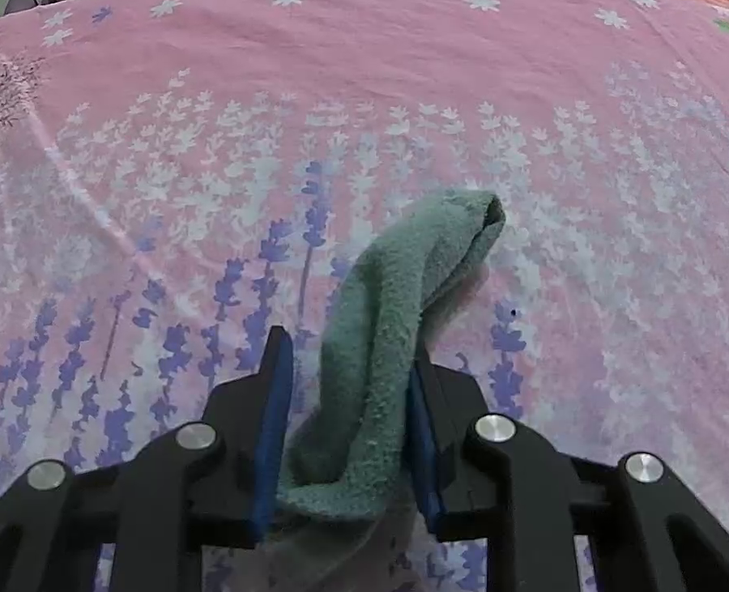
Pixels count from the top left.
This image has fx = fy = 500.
Please verify whether the lens is less than 30 cm from the pink flowered sheet at [103, 181]. (Y/N)
Y.

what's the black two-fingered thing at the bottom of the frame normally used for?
gripping and picking up objects

the depth at the grey-green sock at [411, 278]? (in centimetres) Digits only.
10.9

Check: the surface at [679, 94] nearer than 30 cm to camera? (Y/N)
Y.

Between the surface at [310, 128] and the surface at [284, 585], which is at greater depth?
surface at [310, 128]

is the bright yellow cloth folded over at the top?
it's folded over, but it's green, not yellow

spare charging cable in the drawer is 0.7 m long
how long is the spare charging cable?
0.7 m

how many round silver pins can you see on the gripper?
four

